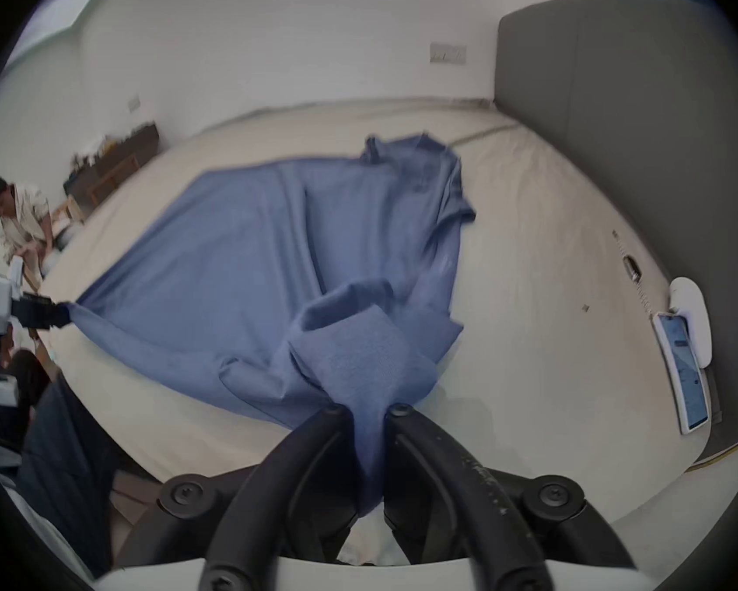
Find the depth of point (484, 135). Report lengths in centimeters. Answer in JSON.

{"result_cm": 54.2}

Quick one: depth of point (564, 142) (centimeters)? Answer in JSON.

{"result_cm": 43.8}

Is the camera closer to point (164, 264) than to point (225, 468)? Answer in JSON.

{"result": false}

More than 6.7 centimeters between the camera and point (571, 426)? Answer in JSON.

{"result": true}

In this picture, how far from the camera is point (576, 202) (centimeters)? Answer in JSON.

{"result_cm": 32.4}

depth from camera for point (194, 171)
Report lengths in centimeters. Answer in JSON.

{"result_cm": 59.3}

